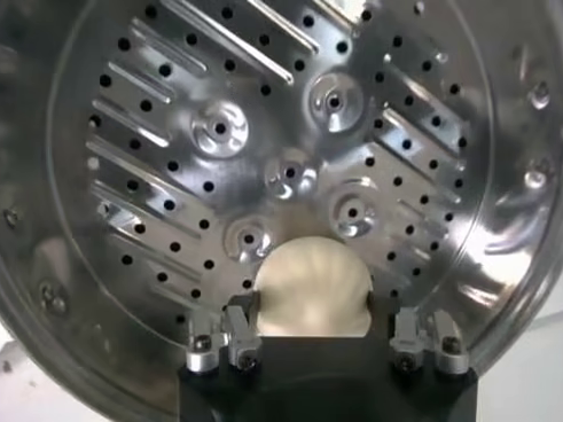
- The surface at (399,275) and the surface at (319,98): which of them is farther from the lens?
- the surface at (399,275)
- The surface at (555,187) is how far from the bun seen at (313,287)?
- 5.8 inches
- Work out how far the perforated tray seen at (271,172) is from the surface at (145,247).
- 3.6 inches
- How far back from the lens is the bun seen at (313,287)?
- 9.1 inches
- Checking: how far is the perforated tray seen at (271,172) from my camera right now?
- 9.3 inches
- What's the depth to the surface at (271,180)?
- 9.4 inches
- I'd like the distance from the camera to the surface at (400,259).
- 10.2 inches
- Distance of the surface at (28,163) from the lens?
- 7.7 inches
